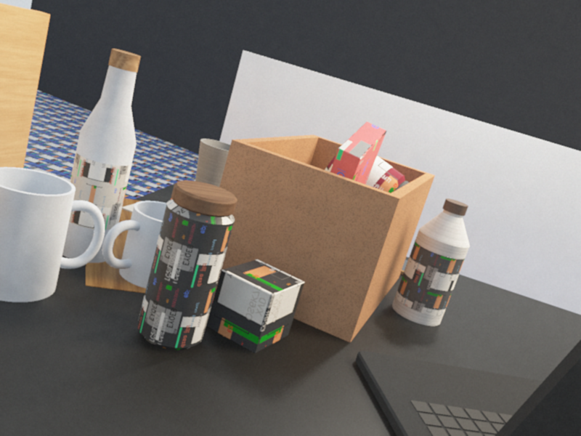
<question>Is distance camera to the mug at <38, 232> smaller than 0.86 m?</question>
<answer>yes</answer>
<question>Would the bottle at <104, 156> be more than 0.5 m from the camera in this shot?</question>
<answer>yes</answer>
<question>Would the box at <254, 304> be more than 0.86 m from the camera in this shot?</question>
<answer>no</answer>
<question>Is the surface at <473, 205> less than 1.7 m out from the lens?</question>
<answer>yes</answer>
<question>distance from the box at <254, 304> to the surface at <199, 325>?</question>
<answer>roughly 0.059 m</answer>
